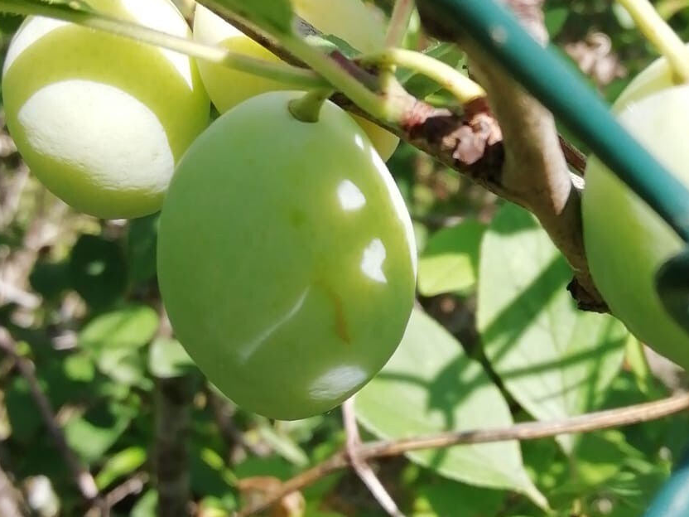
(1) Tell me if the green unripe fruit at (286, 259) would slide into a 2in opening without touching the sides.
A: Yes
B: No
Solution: A
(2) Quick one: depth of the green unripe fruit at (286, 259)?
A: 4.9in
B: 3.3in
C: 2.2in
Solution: A
